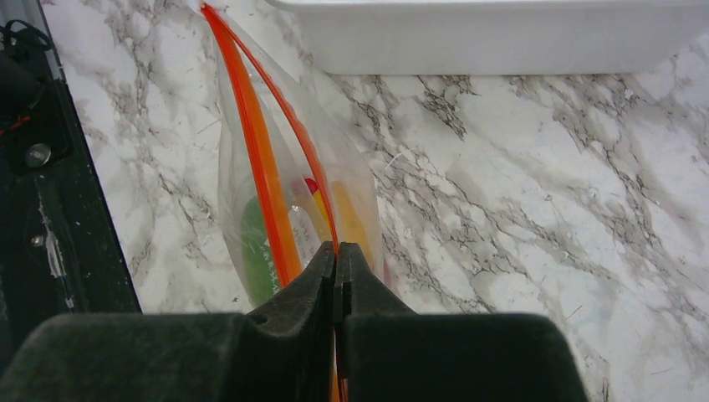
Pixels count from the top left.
### Find the distance between the surface at [468, 82] and the camera. Give it in cm. A rough figure will do.
40 centimeters.

### Q: distance between the surface at [670, 334] and the surface at [91, 123]? Give it in cm. A rough figure will do.
They're about 64 centimeters apart.

### How far would I have to move to get from the surface at [177, 30] to the surface at [500, 50] in a straight line? Give it in cm. A rough figure will do.
Close to 39 centimeters.

### Depth-wise, the surface at [104, 167] or the surface at [500, 50]: which comes first?
The surface at [500, 50] sits closer.

### Find the depth of the surface at [177, 30]. Give it in cm. A rough figure will do.
The depth is 45 centimeters.

